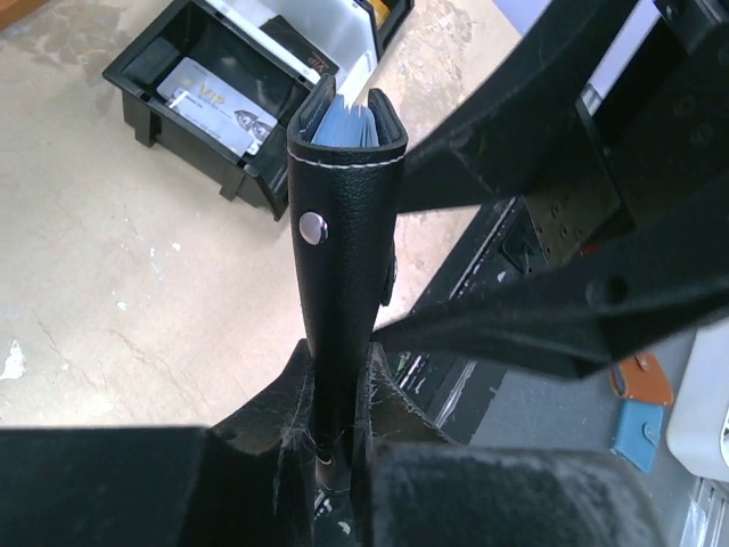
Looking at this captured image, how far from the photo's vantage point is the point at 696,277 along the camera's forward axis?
0.311 feet

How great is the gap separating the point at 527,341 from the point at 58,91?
0.46 meters

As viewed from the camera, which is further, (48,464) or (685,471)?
(685,471)

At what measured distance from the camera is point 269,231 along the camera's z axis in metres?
0.46

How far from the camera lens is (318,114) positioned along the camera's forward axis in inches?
4.02

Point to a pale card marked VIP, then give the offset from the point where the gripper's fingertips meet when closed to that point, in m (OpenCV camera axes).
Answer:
(210, 100), offset (-0.155, -0.205, 0.301)

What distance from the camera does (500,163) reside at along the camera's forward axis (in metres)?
0.17

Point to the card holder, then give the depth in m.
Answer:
(342, 251), 0.089 m

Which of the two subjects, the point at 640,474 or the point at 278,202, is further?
the point at 640,474

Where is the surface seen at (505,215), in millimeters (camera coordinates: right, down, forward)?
(187, -85, 615)

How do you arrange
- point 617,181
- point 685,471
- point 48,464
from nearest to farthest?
point 48,464 < point 617,181 < point 685,471

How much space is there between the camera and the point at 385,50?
1.755 feet

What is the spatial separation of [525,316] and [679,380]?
29.68 inches

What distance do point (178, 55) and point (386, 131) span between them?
439 mm

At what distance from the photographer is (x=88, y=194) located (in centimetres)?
39.3

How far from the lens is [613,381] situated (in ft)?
2.04

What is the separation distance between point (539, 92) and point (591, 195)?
0.04m

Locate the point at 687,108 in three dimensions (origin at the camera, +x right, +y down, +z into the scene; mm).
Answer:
(82, -44, 113)

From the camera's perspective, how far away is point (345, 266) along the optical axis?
0.297 feet
